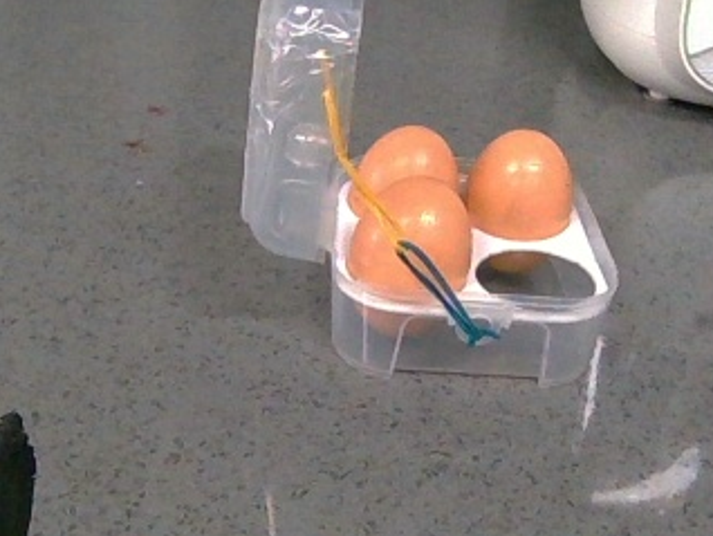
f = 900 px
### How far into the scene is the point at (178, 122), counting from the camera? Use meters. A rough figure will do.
About 0.49 meters from the camera.

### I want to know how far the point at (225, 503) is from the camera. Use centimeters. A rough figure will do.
Roughly 27 centimeters from the viewpoint.

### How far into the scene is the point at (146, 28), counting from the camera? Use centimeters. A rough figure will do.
Somewhere near 62 centimeters.

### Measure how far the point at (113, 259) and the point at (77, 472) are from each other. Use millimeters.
Just about 120 millimeters.

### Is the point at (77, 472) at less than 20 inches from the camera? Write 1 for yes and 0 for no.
1

